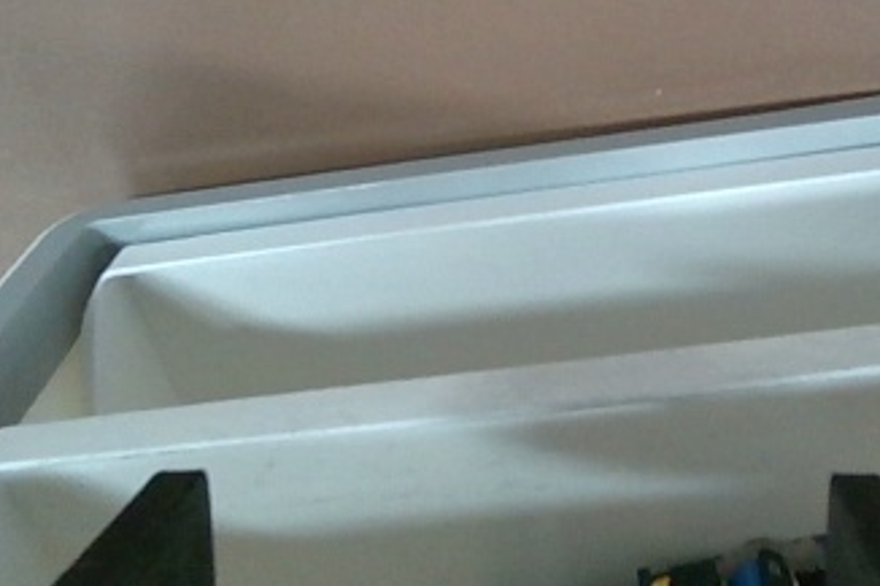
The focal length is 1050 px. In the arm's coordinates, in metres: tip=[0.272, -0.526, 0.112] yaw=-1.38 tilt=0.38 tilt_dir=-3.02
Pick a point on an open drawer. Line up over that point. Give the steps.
Open drawer: at (660, 398)
Where the gripper would land: (520, 534)
Offset right in the picture ≈ 0.024 m
Offset up in the picture ≈ 0.001 m
Picture right, in the arm's axes = (cos(yaw), sin(yaw)) = (cos(-1.38), sin(-1.38)) = (0.190, -0.982)
Picture up, in the arm's axes = (-sin(yaw), cos(yaw)) = (0.982, 0.190)
Move = offset right × picture right + offset up × picture up = 0.024 × (0.190, -0.982) + 0.001 × (0.982, 0.190) = (0.006, -0.023) m
Goal = tip + move = (0.272, -0.526) + (0.006, -0.023) = (0.278, -0.549) m
Length of the move = √(0.006² + (-0.023)²) = 0.024 m
Already lined up (within 0.02 m)? 0.024 ≥ 0.02, so no
